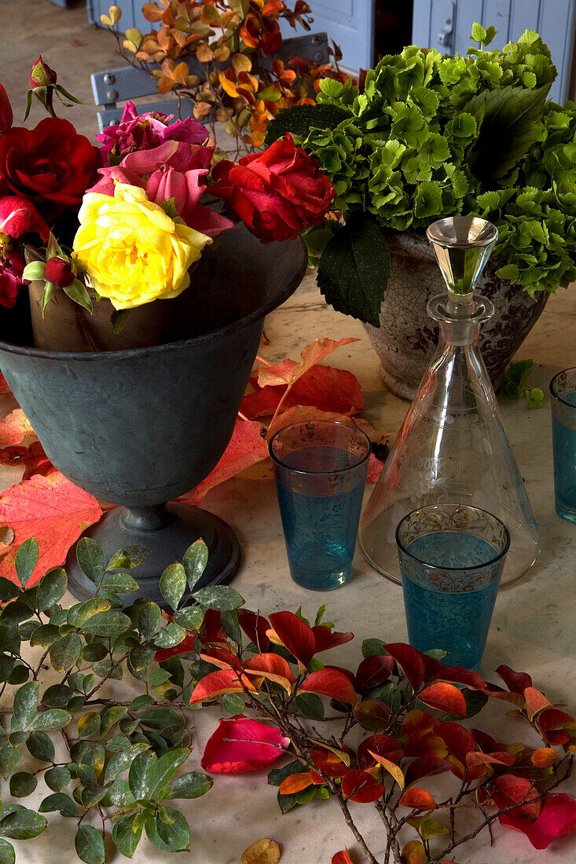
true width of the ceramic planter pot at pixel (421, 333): 16.2 cm
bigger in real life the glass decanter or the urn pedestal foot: The glass decanter
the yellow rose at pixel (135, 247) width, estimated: 8.5 cm
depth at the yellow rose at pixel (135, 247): 86.5 cm
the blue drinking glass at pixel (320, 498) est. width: 6.7 cm
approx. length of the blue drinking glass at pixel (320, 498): 13.7 cm
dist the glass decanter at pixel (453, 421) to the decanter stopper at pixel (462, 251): 15.1 cm
